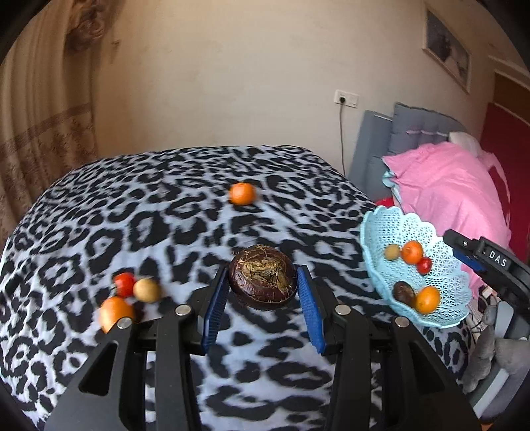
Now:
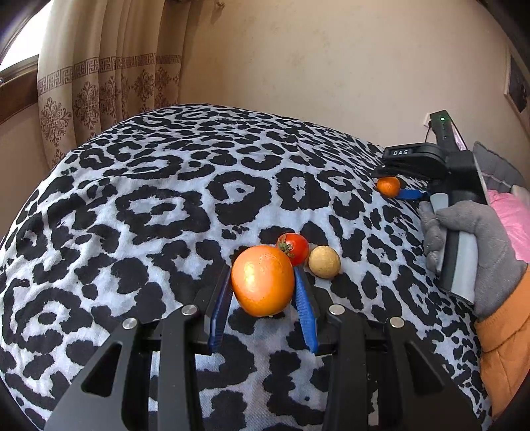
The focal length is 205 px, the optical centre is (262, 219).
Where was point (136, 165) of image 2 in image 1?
[46, 241]
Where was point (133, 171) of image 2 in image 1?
[45, 247]
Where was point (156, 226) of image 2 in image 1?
[58, 285]
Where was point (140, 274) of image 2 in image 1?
[54, 317]
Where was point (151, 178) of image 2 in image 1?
[53, 251]
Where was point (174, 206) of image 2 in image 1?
[67, 268]
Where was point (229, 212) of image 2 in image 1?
[95, 264]
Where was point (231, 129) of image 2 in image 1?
[110, 184]
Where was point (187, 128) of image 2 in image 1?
[80, 193]
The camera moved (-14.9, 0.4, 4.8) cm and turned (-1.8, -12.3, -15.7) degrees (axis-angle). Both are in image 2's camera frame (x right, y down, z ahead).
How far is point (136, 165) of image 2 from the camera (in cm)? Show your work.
In image 1: (46, 241)
Lens distortion: too large to triangulate
Depth by eye ≈ 20.8 cm
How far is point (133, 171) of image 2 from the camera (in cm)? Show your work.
In image 1: (45, 247)
Lens distortion: too large to triangulate
Depth by eye ≈ 20.0 cm
